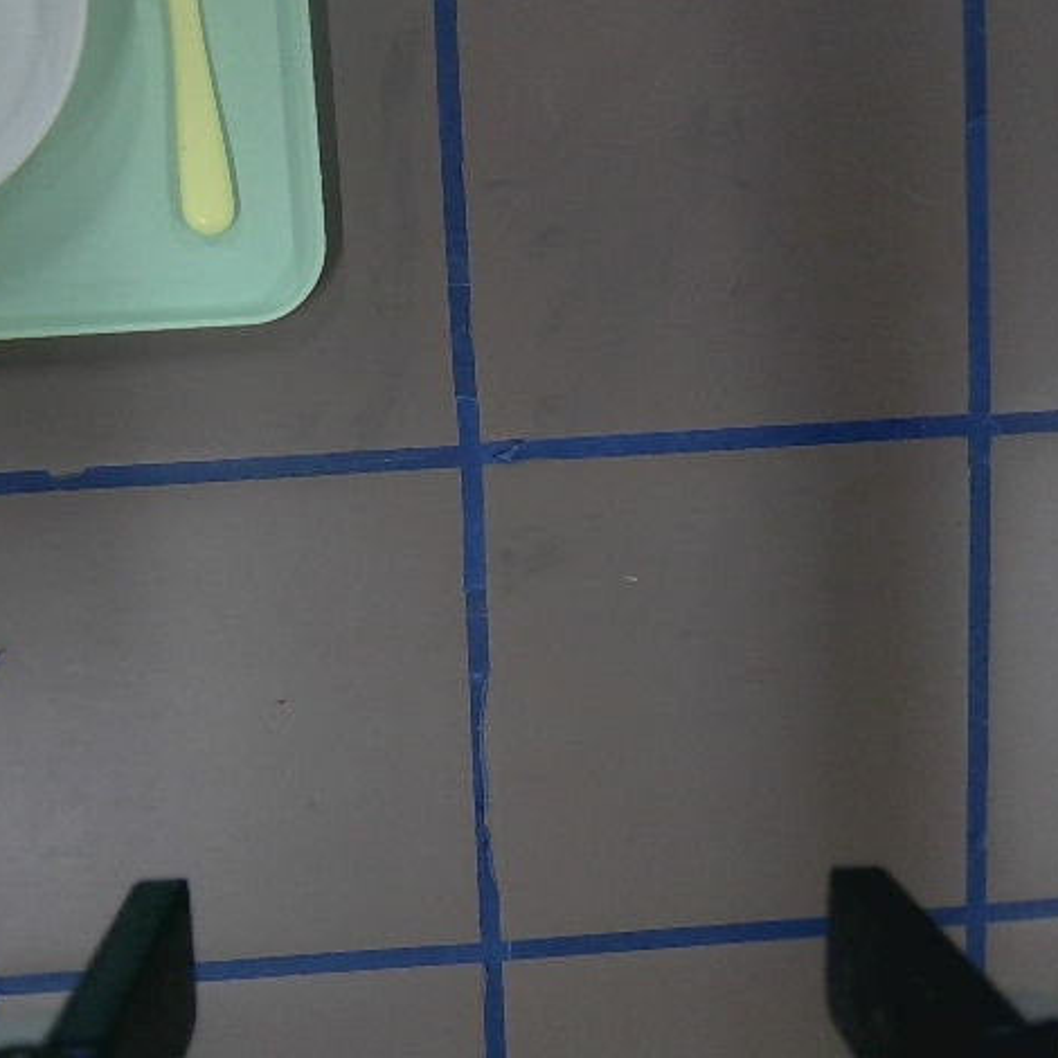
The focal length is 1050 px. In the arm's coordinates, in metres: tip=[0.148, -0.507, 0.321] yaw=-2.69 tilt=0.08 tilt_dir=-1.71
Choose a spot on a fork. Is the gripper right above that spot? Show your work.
Fork: at (194, 115)
Where the gripper would land: (429, 620)
Gap right in the image ≈ -0.096 m
Gap up in the image ≈ 0.224 m
Image right, in the arm's axes = (cos(yaw), sin(yaw)) = (cos(-2.69), sin(-2.69)) = (-0.900, -0.436)
Image up, in the arm's axes = (-sin(yaw), cos(yaw)) = (0.436, -0.900)
Move = gap right · image right + gap up · image up = -0.096 · (-0.900, -0.436) + 0.224 · (0.436, -0.900) = (0.184, -0.160) m
Target = tip + move = (0.148, -0.507) + (0.184, -0.160) = (0.332, -0.667) m
Distance to move = √(0.184² + (-0.160)²) = 0.244 m
Lined up (within 0.02 m)? 0.244 ≥ 0.02, so no
